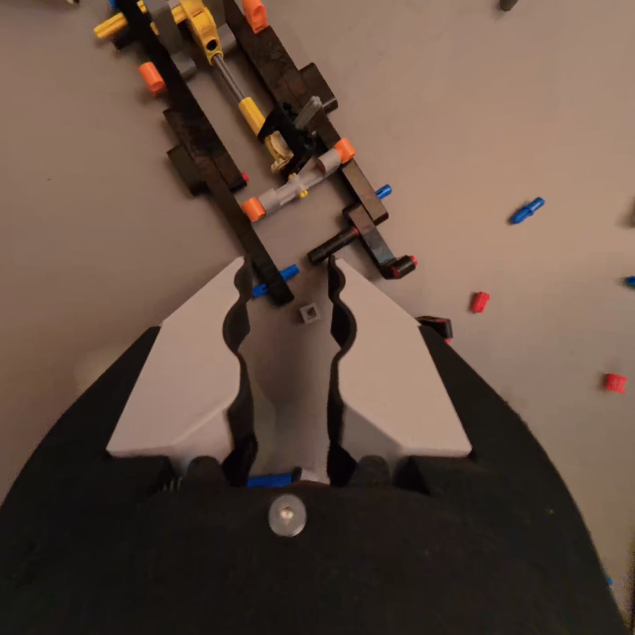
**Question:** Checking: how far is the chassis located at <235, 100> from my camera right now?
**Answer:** The depth is 5.7 in.

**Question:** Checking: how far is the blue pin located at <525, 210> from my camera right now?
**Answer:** The depth is 6.5 in.

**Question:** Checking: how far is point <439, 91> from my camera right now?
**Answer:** The depth is 6.3 in.

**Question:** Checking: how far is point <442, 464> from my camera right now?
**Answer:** The depth is 2.6 in.

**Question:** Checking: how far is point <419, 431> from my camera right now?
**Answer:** The depth is 2.8 in.

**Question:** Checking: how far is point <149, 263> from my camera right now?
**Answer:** The depth is 5.7 in.

